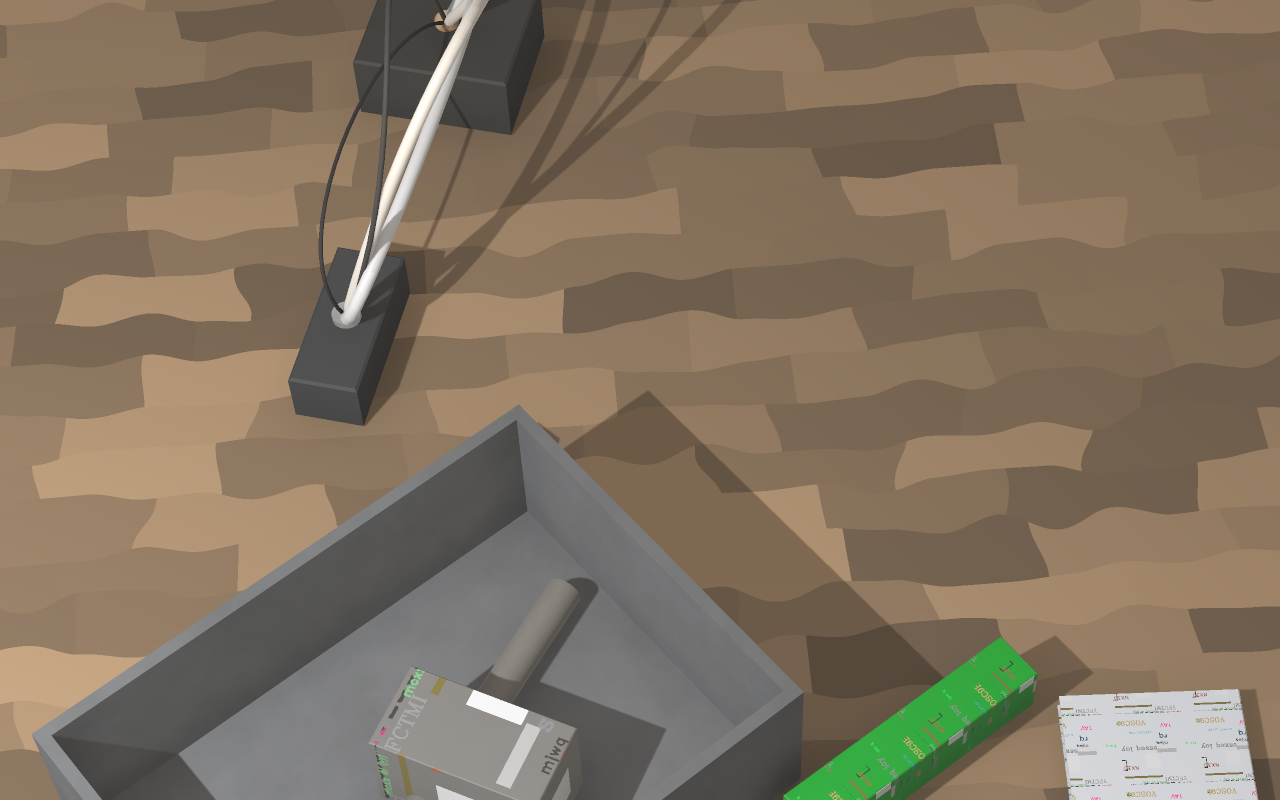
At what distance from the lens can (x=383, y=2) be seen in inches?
86.94

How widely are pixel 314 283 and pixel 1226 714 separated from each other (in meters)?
0.766

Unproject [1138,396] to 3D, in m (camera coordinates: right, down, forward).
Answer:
(0.372, -0.003, 2.038)

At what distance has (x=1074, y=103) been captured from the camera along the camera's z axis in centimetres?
220.6

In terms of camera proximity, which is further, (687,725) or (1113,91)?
(1113,91)

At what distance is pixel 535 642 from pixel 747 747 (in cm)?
20.6

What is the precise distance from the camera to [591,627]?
193.4 centimetres

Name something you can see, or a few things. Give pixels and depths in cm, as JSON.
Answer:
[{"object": "box", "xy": [470, 746], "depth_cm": 179.4}]

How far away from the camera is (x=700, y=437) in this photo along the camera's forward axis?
2.029m

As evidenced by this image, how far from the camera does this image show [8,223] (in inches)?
85.35

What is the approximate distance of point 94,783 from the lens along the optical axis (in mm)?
1838

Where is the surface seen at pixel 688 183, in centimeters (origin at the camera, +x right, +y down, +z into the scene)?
(3.9, -17.2, 217.0)

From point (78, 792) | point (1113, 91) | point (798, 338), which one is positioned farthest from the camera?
point (1113, 91)

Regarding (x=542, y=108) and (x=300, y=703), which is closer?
(x=300, y=703)

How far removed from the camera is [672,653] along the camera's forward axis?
1906 millimetres

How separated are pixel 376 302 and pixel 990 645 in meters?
0.533

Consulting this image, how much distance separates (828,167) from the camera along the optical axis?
2.175 m

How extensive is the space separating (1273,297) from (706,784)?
2.099 feet
